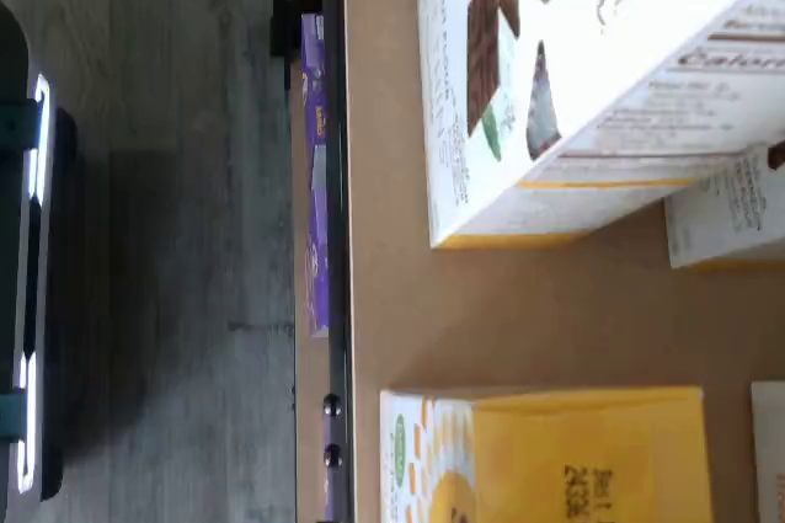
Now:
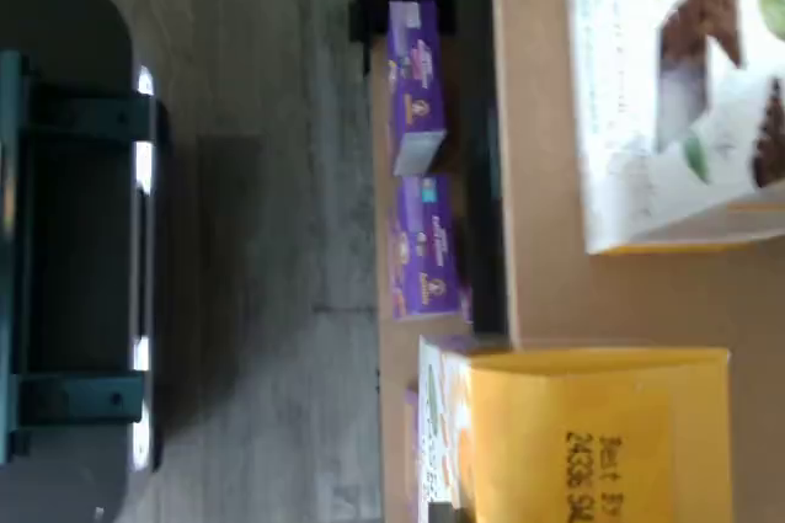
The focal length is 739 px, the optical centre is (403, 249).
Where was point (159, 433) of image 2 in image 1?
[56, 455]
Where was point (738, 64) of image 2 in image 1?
[516, 32]
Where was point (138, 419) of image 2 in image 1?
[23, 438]
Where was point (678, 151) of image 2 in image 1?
[481, 131]
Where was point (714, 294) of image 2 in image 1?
[557, 288]
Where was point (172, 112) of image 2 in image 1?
[81, 124]
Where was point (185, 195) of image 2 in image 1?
[95, 208]
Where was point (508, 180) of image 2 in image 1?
[352, 171]
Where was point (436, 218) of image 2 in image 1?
hidden
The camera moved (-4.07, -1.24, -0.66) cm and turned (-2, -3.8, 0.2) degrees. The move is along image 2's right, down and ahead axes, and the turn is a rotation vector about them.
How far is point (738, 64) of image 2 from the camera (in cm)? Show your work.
Match in image 1: (516, 32)
Lens distortion: small
Corrected for the turn = (516, 32) rotated by (2, 3.8, -0.2) degrees = (567, 0)
Parallax in x = 567 - 738 = -171 px
Pixels from centre = 567 - 403 = 164 px
Depth = (focal length × move right - pixels from centre × move ahead) / parallax = (739 × (-4.07) - 164 × (-0.66)) / (-171) = (-3007.73 - (-108.24)) / (-171) = -2899.49 / (-171) = 17.0 cm
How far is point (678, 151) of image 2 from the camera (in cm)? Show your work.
Match in image 1: (481, 131)
Lens distortion: small
Corrected for the turn = (481, 131) rotated by (2, 3.8, -0.2) degrees = (531, 103)
Parallax in x = 531 - 678 = -147 px
Pixels from centre = 531 - 403 = 128 px
Depth = (focal length × move right - pixels from centre × move ahead) / parallax = (739 × (-4.07) - 128 × (-0.66)) / (-147) = (-3007.73 - (-84.48)) / (-147) = -2923.25 / (-147) = 19.9 cm
